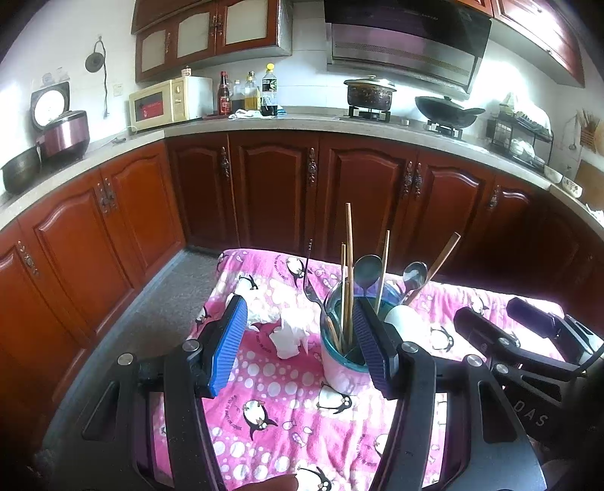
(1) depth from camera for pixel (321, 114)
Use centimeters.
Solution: Roughly 116.8 centimeters.
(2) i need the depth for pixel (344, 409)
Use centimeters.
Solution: Roughly 26.4 centimeters.
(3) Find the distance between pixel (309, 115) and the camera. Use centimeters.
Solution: Roughly 101.8 centimeters.
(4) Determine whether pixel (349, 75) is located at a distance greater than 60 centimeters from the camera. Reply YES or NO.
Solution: YES.
